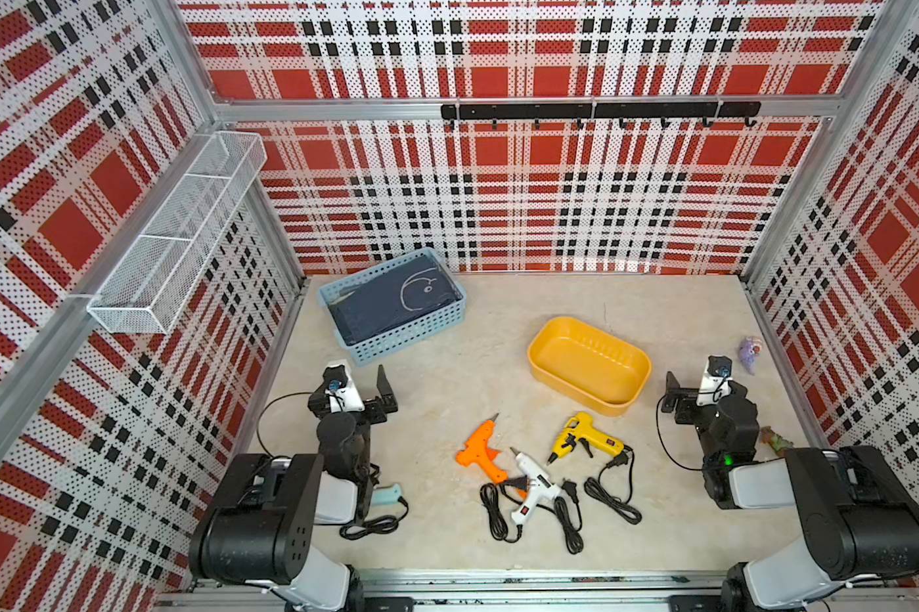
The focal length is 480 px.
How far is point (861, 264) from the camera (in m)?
0.906
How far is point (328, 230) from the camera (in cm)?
118.0
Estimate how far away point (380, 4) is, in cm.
79.5
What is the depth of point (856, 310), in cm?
91.4
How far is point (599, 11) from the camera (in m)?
0.806
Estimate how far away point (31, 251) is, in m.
0.577
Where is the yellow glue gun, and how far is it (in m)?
(576, 430), 0.935 m
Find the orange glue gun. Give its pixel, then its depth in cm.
(478, 450), 92.4 cm
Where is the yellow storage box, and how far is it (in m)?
(583, 362), 1.069 m
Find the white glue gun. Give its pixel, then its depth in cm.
(544, 486), 87.4 cm
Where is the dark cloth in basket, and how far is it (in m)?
(391, 302), 1.116 m
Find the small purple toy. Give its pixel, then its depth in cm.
(750, 347), 106.0 cm
